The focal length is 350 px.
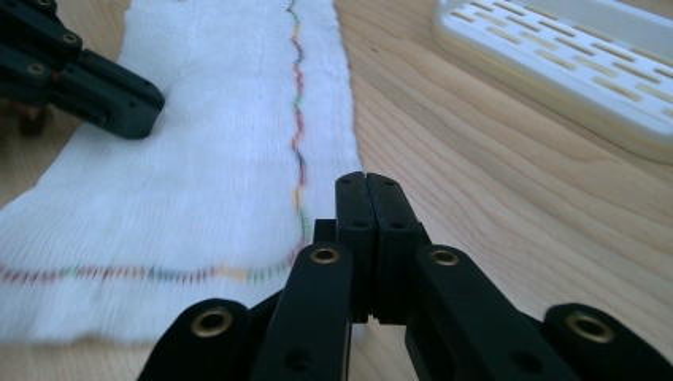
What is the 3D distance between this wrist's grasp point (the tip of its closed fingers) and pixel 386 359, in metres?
0.051

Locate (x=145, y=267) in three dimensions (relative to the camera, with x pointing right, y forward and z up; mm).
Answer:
(-75, 136, -31)

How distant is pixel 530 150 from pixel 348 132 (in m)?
0.087

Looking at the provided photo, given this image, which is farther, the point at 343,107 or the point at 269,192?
the point at 343,107

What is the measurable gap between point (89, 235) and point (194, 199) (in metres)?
0.044

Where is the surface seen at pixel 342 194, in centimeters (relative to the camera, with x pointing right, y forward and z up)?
(0.2, 9.2, -0.1)

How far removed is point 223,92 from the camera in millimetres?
197

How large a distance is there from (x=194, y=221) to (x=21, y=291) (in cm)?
6.5

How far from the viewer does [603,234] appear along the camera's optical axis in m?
0.135

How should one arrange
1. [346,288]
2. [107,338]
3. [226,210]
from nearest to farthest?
[346,288] → [107,338] → [226,210]

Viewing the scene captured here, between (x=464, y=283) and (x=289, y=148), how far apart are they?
124mm

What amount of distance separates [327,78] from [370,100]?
32 millimetres

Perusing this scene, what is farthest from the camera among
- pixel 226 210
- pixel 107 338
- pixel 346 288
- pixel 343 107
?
pixel 343 107

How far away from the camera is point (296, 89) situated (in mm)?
198

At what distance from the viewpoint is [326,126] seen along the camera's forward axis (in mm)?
180

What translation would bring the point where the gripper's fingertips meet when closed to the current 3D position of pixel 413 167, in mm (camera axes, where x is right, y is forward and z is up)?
(27, 48, 17)

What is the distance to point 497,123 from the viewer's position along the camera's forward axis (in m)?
0.173

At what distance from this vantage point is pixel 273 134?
0.178 m

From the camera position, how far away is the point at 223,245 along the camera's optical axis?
0.142 meters

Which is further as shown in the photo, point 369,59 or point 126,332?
point 369,59

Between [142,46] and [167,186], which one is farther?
[142,46]

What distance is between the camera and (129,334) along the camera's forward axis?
0.399ft

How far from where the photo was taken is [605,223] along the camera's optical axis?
13.7 centimetres

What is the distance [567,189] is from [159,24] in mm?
270

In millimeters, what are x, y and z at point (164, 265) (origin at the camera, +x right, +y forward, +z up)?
(-68, 136, -30)

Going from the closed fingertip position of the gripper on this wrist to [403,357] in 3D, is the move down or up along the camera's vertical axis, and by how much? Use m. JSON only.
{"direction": "down", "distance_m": 0.050}

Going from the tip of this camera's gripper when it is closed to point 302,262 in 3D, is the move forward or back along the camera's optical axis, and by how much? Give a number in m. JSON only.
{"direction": "back", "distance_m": 0.043}
